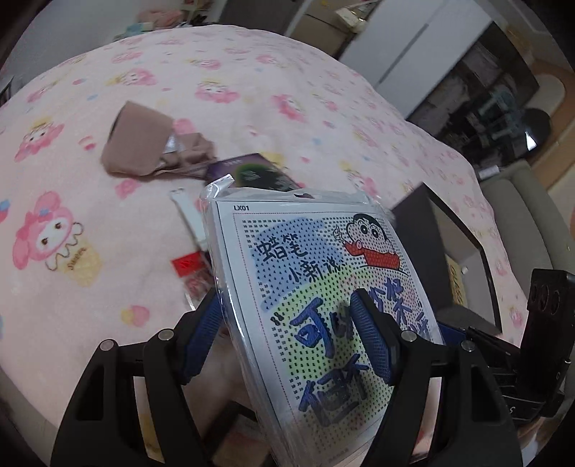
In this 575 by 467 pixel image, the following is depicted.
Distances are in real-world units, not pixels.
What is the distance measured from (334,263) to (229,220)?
6.9cm

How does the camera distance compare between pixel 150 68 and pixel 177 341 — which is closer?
pixel 177 341

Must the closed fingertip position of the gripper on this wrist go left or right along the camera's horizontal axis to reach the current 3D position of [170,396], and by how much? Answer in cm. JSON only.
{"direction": "left", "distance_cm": 3.4}

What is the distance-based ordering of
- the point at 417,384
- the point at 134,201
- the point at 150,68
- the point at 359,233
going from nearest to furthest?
the point at 417,384, the point at 359,233, the point at 134,201, the point at 150,68

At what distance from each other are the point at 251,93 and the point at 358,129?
323 millimetres

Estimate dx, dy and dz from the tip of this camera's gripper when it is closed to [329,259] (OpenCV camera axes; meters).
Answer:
(0.027, -0.019, 0.007)

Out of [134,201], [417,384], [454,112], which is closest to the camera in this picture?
[417,384]

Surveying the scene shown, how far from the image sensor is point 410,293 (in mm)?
160

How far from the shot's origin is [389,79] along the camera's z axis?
1.310 metres

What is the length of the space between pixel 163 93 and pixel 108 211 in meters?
0.227

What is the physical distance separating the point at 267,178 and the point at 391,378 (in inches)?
9.84

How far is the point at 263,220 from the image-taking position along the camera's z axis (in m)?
0.132

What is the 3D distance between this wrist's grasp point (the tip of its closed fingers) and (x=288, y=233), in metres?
0.036

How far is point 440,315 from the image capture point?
0.723 ft

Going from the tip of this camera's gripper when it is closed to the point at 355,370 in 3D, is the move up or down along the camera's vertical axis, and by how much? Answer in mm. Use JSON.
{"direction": "down", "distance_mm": 42}

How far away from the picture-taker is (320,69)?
0.704m

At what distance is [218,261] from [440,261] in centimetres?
27.8

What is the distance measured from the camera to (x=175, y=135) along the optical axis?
0.221 meters

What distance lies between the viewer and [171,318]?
0.160 metres

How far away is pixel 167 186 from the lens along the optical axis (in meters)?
0.220

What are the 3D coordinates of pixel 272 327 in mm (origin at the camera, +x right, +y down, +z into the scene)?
(-6, 44, 101)

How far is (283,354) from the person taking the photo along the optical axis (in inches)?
3.76

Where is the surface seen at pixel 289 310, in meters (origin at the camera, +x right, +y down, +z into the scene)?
(0.002, 0.038, 0.108)

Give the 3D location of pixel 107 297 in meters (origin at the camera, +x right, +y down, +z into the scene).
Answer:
(-0.142, 0.050, 0.129)

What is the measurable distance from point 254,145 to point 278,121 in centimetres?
9.2

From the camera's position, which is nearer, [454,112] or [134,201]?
[134,201]

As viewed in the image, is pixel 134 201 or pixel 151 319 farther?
pixel 134 201
